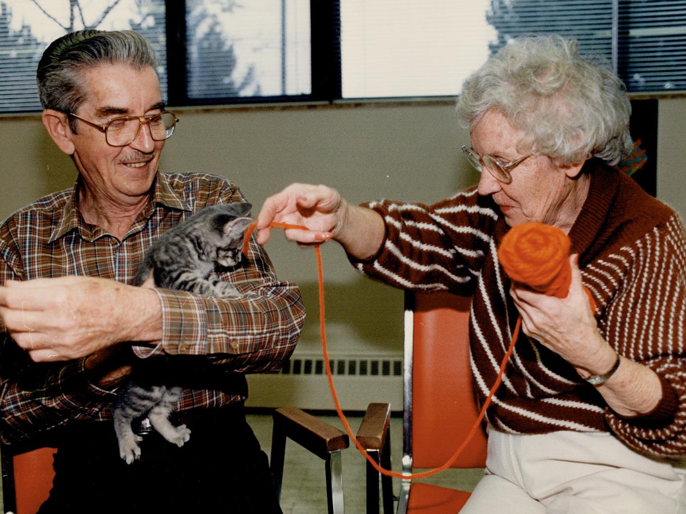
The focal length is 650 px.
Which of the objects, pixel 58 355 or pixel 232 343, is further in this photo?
pixel 232 343

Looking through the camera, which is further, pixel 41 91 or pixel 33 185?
pixel 33 185

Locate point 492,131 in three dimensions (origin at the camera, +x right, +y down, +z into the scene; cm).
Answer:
(32, -27, 140)

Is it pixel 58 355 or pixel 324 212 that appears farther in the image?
pixel 324 212

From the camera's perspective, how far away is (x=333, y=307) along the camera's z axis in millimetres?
3409

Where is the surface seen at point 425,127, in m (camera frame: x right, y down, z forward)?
(0.42, -0.66, 3.30)

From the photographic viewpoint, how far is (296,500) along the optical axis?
8.37 feet

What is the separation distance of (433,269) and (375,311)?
175 centimetres

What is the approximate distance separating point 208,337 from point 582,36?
286cm

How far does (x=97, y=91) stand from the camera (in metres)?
1.35

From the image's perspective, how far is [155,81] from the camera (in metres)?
1.39

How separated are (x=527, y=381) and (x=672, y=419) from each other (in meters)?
0.31

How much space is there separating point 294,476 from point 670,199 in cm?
225

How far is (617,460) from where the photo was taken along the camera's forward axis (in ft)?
4.40

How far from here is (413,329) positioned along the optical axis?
5.70ft

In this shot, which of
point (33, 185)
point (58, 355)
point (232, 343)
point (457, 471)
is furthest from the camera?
point (33, 185)

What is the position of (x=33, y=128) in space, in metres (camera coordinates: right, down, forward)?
(-1.67, -0.69, 3.47)

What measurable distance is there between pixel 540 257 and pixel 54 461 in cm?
121

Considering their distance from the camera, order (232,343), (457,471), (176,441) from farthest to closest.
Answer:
(457,471) → (176,441) → (232,343)

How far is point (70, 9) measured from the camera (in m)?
3.38

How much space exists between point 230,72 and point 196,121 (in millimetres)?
318

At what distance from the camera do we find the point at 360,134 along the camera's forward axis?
11.0ft

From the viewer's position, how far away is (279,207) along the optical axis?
1343 mm
